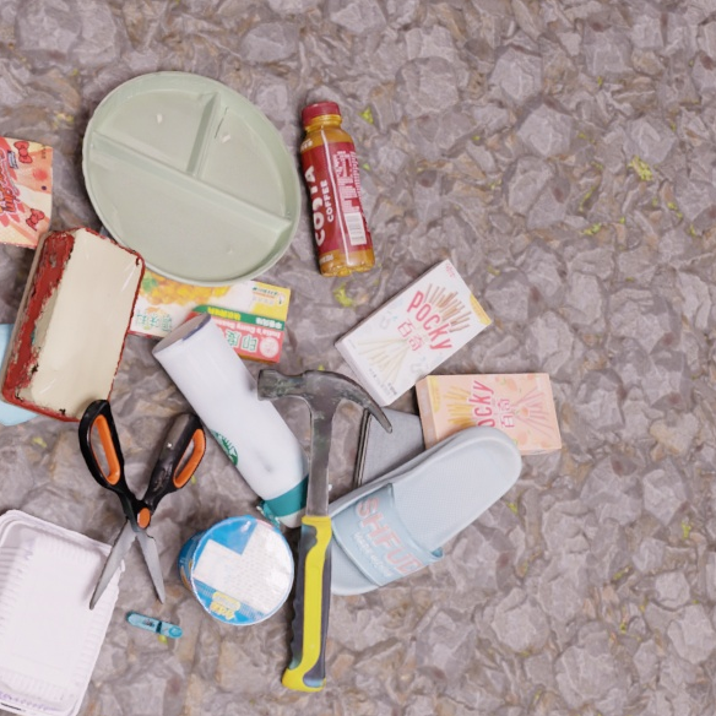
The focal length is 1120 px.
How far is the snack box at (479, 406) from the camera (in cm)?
118.1
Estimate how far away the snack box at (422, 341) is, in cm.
118.9
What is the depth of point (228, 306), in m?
1.11
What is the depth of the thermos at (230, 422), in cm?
109.3
